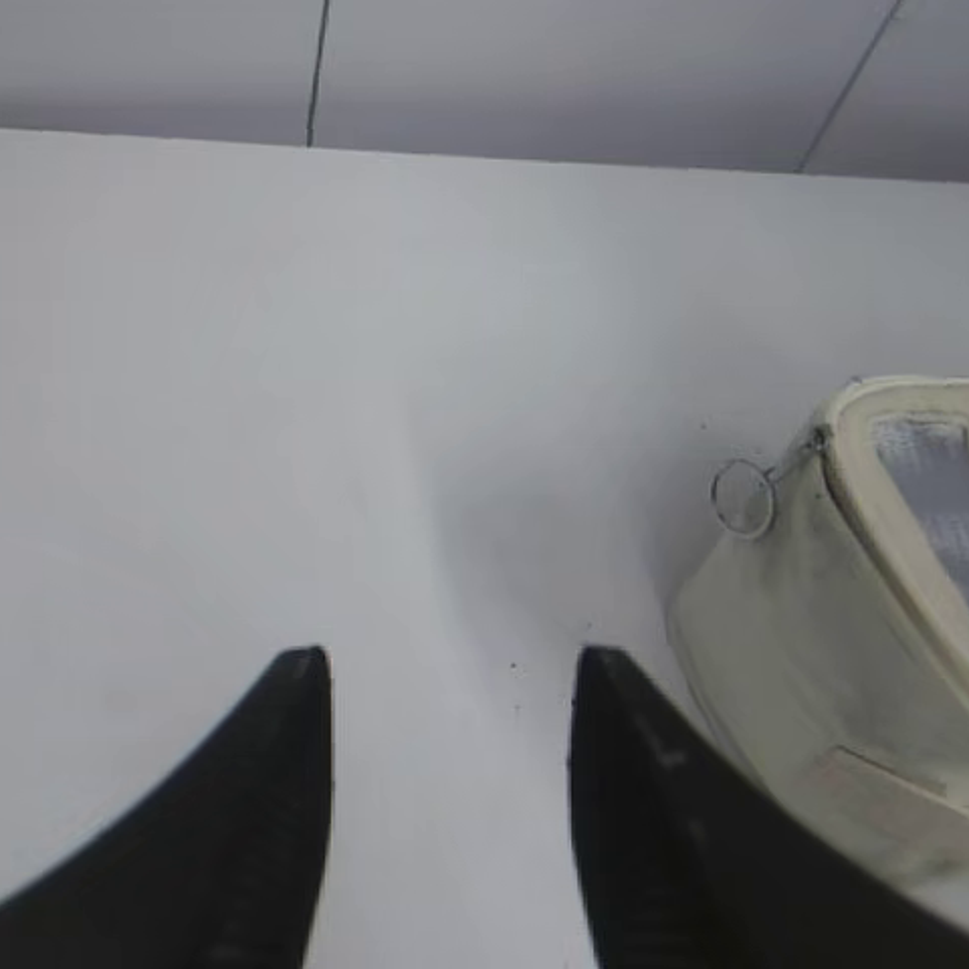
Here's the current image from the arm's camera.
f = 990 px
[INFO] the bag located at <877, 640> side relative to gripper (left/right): right
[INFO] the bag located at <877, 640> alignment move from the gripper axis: right: 13.5 centimeters / down: 9.1 centimeters
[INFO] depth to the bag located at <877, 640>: 31.2 centimeters
